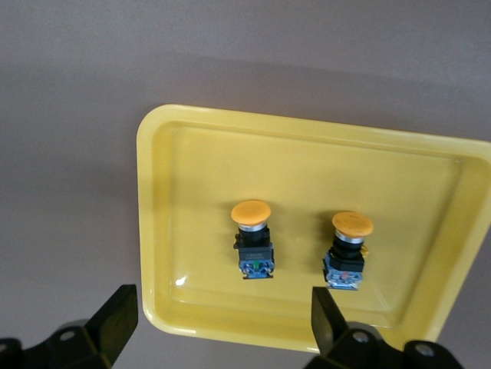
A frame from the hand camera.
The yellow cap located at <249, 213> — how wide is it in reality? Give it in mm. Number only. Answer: 38
